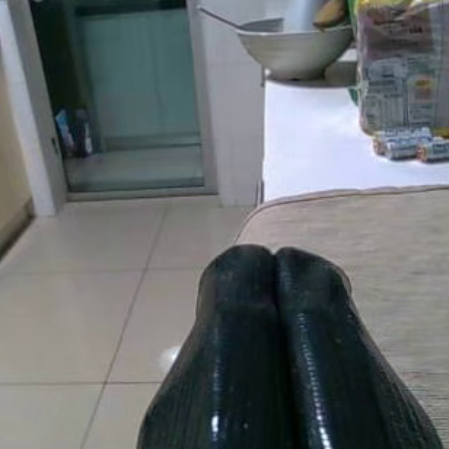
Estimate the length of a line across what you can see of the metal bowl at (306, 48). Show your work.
Actual size ≈ 12.6 cm
Endpoints: (245, 48), (346, 48)
Size in pixels = 346 - 245 = 101 px
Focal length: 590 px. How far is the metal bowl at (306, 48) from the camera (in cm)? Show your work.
Depth = focal length * actual size / size in pixels = 590 * 12.6 / 101 = 73.6 cm
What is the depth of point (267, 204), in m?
0.412
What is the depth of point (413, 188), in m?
0.406
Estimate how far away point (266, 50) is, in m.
0.728
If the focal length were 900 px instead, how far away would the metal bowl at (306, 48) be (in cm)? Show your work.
Depth = focal length * actual size / size in pixels = 900 * 12.6 / 101 = 112.3 cm
